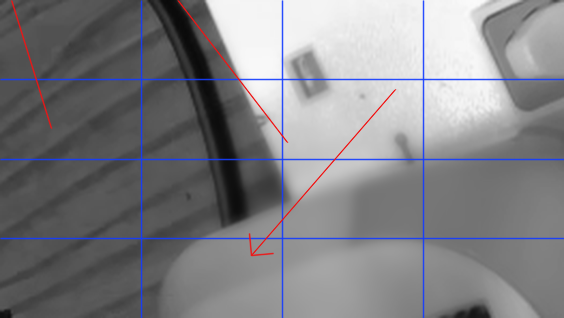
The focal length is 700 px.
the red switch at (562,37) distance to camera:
9.9 cm
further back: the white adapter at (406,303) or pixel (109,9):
pixel (109,9)
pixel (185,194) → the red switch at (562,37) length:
9.3 cm
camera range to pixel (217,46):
15.2 cm
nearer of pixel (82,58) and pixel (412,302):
pixel (412,302)
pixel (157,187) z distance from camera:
16.6 cm
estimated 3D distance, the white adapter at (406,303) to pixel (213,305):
2.6 cm
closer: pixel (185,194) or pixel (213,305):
pixel (213,305)
